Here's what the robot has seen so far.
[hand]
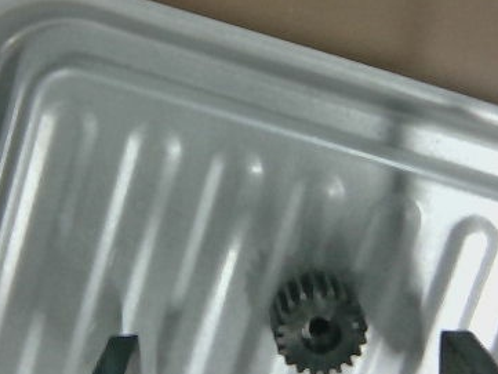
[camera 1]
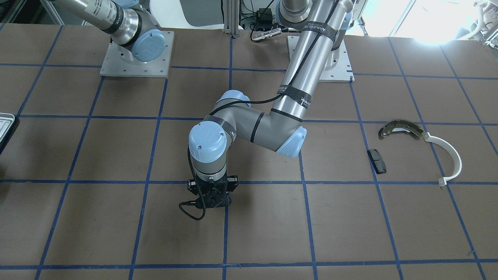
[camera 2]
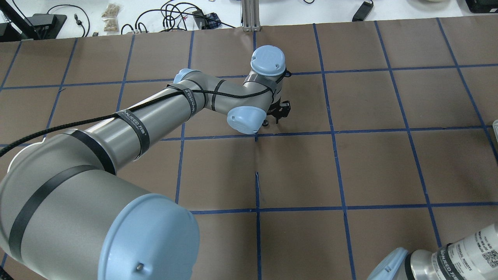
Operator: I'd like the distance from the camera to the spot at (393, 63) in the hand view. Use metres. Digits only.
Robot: 0.150
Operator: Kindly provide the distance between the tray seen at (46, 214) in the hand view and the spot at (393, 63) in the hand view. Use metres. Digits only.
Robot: 0.089
